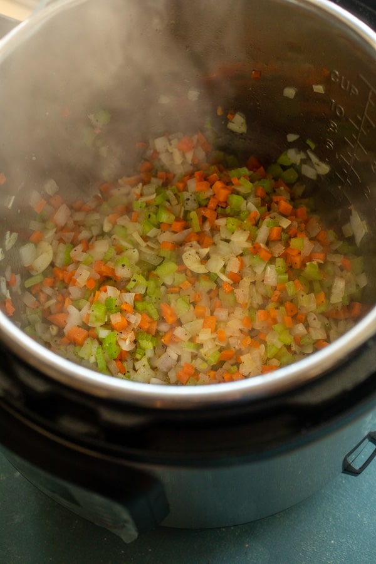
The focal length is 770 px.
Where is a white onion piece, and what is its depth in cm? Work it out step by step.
Location: (358, 226)
Edge pixels: (353, 207), (360, 244)
Size in pixels = sqrt((360 - 353)^2 + (244 - 207)^2) = 38 px
Actual size: about 2.1 cm
Distance = focal length * actual size / size in pixels = 770 * 2.1 / 38 = 42.6 cm
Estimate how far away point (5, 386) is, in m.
0.312
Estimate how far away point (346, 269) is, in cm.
44.1
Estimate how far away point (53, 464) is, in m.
0.303
